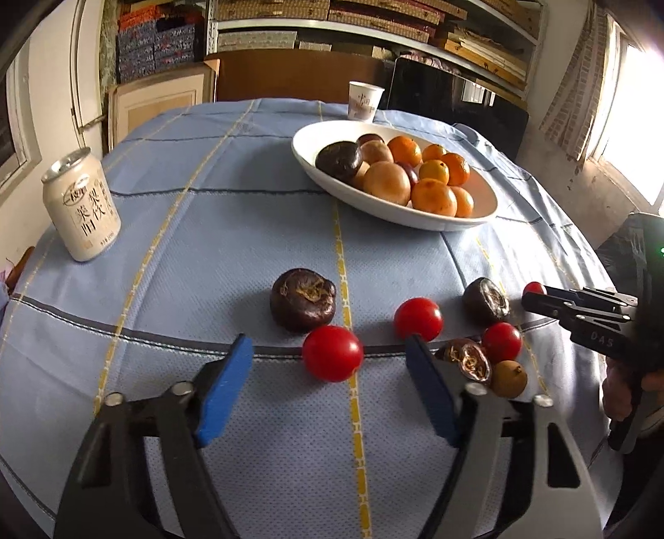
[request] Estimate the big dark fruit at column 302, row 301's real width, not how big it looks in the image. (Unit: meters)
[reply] approximately 0.040 metres
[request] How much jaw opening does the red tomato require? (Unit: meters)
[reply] approximately 0.030 metres
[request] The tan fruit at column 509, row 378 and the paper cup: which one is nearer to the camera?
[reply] the tan fruit
